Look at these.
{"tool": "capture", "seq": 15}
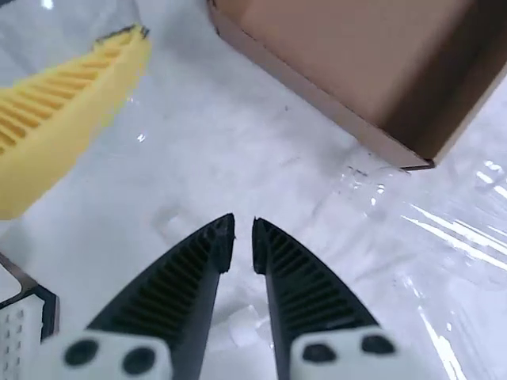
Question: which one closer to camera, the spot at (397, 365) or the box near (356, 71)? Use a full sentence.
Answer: Of the spot at (397, 365) and the box near (356, 71), the one in front from the camera's view is the spot at (397, 365).

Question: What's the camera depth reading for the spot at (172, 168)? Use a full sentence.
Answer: From where the picture was taken, the spot at (172, 168) is about 252mm away.

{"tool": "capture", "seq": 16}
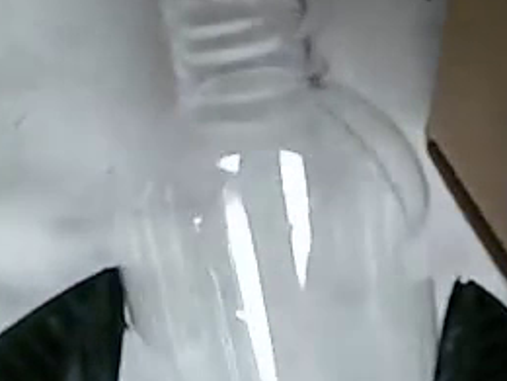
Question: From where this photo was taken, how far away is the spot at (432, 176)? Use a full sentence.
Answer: Relative to the camera, the spot at (432, 176) sits at a depth of 150mm.

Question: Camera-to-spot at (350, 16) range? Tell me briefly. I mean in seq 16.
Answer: The spot at (350, 16) sits 136mm from the camera.

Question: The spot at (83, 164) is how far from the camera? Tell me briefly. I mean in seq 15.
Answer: The depth of the spot at (83, 164) is 253mm.

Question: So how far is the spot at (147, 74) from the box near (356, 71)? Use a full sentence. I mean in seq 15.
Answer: The segment joining the spot at (147, 74) and the box near (356, 71) has a length of 148mm.

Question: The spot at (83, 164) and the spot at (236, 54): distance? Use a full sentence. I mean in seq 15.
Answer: The 3D distance between the spot at (83, 164) and the spot at (236, 54) comes to 132mm.

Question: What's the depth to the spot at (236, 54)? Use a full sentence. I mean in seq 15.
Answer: The photo places the spot at (236, 54) at a depth of 252mm.

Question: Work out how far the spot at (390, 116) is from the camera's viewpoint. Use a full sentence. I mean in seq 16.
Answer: The z-distance from the camera to the spot at (390, 116) is 144mm.

